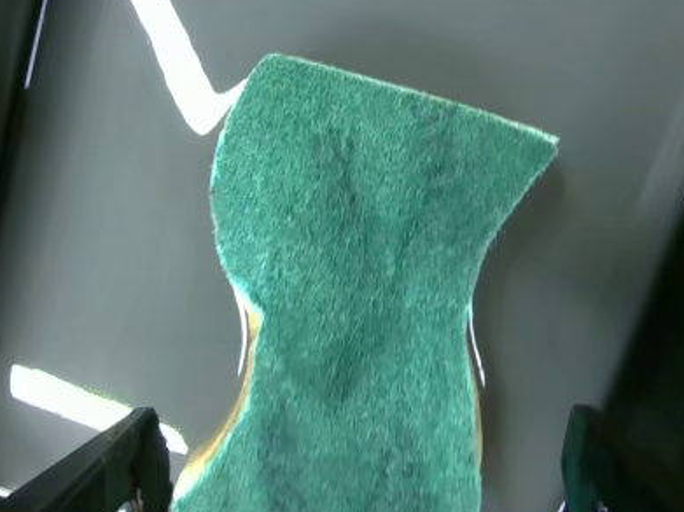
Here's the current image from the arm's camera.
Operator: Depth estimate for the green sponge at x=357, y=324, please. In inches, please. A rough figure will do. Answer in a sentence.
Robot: Looking through the camera, the green sponge at x=357, y=324 is about 5 in away.
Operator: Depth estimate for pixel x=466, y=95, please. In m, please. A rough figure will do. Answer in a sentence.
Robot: In this image, the depth of pixel x=466, y=95 is roughly 0.14 m.
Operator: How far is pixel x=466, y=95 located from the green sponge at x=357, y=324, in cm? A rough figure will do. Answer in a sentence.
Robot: Measured point to point, pixel x=466, y=95 and the green sponge at x=357, y=324 are 6 cm apart.
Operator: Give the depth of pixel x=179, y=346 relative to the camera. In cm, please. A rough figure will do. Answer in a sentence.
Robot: From where the picture was taken, pixel x=179, y=346 is about 16 cm away.
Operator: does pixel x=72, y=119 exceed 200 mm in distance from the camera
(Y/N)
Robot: N.
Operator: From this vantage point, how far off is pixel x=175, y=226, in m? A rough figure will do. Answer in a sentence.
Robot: Pixel x=175, y=226 is at a depth of 0.15 m.
